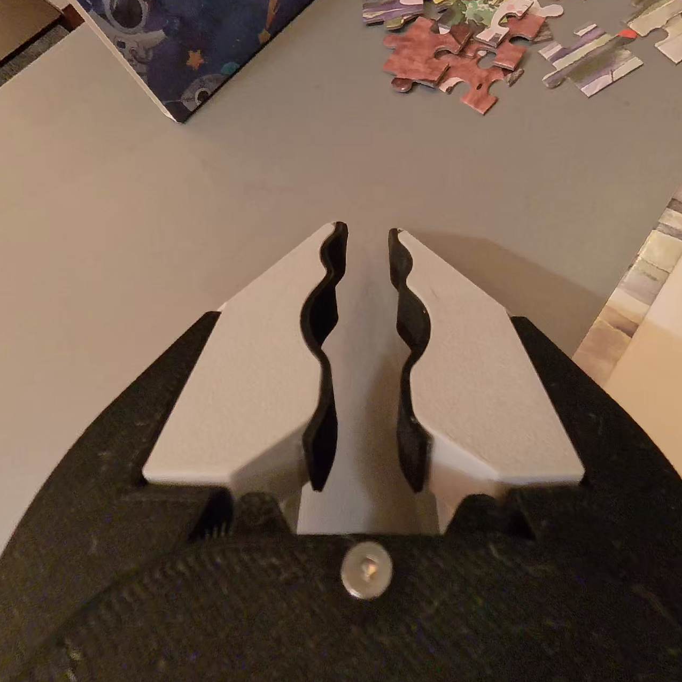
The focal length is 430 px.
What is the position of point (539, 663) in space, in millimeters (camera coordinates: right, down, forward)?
(20, 32, 47)

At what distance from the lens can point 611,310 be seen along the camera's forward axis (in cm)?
15.0

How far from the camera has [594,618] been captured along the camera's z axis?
1.96 inches

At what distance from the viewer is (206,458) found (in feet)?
0.236

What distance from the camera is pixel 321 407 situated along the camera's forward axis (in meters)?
0.078

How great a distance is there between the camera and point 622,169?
15.9 centimetres

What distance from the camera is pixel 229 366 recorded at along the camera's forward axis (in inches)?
3.38

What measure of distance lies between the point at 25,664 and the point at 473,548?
5.0 centimetres

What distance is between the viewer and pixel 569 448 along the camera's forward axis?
0.226ft

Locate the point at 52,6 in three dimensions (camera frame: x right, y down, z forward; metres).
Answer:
(-0.171, -0.201, 0.242)

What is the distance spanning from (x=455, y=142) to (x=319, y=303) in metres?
0.122

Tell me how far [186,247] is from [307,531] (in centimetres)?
12.2

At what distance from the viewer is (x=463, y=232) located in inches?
6.56

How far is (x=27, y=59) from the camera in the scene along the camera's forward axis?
0.244 metres

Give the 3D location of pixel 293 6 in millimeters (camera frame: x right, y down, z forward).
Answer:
(-24, -175, 202)
